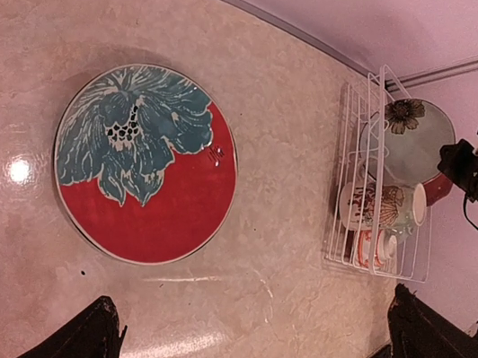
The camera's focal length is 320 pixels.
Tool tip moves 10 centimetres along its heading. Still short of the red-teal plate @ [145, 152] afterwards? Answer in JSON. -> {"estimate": true}
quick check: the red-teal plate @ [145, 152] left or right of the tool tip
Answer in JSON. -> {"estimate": "left"}
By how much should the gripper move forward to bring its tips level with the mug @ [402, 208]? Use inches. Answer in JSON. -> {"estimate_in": 12.5}
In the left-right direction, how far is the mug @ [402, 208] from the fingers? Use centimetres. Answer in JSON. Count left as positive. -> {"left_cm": -24.8}
